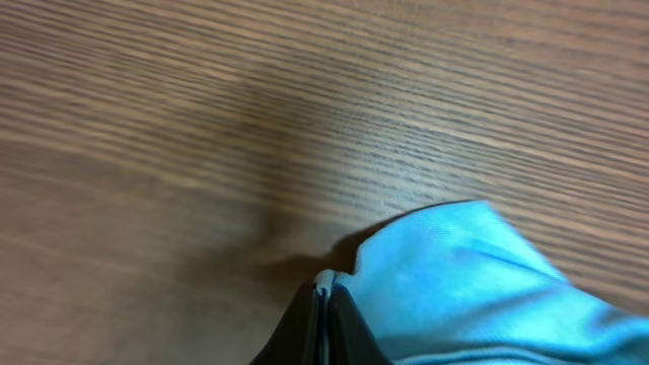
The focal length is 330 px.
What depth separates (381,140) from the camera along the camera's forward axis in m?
0.122

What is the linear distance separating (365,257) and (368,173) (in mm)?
30

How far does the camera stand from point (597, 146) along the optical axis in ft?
0.405

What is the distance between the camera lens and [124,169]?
0.120 m

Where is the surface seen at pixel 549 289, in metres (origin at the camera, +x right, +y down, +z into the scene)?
(0.080, 0.038, 0.117)

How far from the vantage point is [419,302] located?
11.8 cm

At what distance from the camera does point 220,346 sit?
12.1 cm

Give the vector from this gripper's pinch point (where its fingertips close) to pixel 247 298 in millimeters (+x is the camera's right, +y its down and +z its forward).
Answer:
(-28, 8, 25)

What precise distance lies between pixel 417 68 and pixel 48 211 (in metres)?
0.146

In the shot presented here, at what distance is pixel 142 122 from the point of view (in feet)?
0.395

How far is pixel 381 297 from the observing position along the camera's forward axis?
0.118 m

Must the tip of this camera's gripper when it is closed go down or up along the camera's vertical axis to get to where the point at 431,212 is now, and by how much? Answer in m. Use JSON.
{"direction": "up", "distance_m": 0.023}

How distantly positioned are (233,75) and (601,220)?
0.487 feet

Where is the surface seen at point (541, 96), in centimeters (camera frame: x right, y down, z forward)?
(8.1, -3.3, 12.3)

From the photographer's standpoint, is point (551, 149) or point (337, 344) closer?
point (337, 344)

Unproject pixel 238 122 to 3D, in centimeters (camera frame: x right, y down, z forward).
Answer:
(-3.2, -2.3, 12.1)

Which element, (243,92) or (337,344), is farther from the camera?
(243,92)

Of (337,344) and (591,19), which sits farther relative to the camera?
(591,19)

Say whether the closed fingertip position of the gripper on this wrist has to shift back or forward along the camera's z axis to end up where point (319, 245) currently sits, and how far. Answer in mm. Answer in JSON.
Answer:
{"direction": "forward", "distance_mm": 26}

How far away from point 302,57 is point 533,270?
115mm

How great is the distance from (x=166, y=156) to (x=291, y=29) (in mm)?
66

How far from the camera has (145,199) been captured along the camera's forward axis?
0.394 feet

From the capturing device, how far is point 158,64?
0.396ft

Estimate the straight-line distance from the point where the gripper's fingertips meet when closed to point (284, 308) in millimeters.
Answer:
32

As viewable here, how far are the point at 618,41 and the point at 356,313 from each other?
0.143 metres
